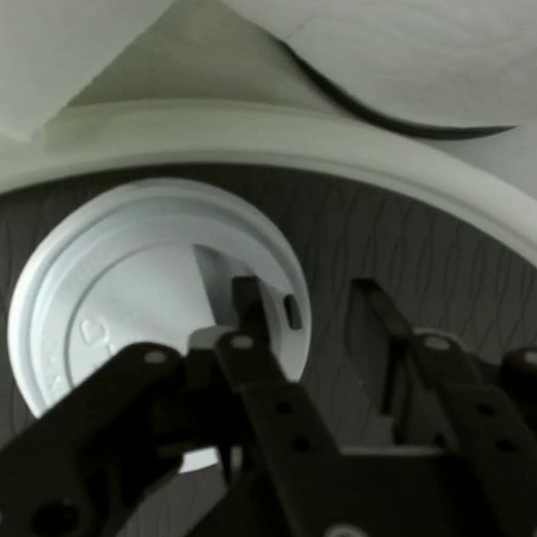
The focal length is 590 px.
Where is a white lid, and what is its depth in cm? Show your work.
Location: (137, 287)
Edges: (9, 310), (301, 268)
Size in the image = √((301 − 9)² + (310 − 268)²) = 295 px
Actual size ≈ 8.4 cm
Depth = focal length × actual size / size in the image = 590 × 8.4 / 295 = 16.8 cm
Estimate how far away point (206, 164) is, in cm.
17.4
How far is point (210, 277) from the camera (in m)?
0.163
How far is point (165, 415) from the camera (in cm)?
11.6
